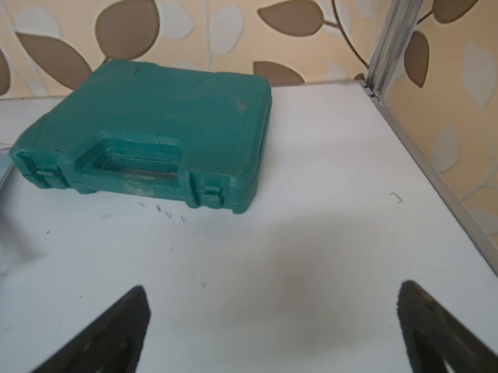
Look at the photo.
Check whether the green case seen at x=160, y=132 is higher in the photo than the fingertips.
Yes.
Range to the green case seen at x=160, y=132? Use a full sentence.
Seen from the camera, the green case lies at a depth of 261 millimetres.
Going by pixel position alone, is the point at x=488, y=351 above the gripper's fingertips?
No.
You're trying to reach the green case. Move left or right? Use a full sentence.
Relative to my fingers, the green case is on my left.
